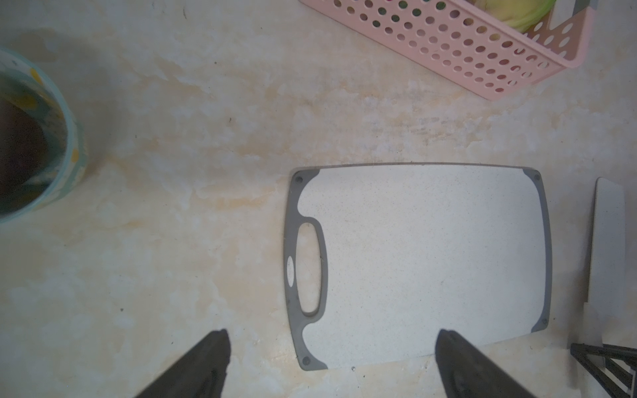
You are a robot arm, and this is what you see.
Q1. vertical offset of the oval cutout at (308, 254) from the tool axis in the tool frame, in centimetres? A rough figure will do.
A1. It's 6 cm down.

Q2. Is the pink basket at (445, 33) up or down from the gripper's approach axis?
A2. It's up.

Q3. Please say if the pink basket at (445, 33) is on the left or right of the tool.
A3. I'd say right.

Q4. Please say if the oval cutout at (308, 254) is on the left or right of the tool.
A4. I'd say left.

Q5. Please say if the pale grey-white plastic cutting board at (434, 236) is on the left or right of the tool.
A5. I'd say right.

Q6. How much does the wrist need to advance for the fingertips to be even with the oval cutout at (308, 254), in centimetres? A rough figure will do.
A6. I'd say 12 cm.

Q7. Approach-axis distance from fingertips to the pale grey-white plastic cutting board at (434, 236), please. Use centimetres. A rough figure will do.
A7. I'd say 16 cm.

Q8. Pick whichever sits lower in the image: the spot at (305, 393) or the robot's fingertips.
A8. The spot at (305, 393) is lower in the image.

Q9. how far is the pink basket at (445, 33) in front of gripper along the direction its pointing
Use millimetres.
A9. 197 mm forward.

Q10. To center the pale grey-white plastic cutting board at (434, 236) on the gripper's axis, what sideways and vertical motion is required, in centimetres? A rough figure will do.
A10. You'd move 13 cm right and 6 cm down.

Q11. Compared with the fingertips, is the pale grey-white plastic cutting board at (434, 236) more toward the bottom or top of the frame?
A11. The pale grey-white plastic cutting board at (434, 236) is closer to the top edge than the fingertips.

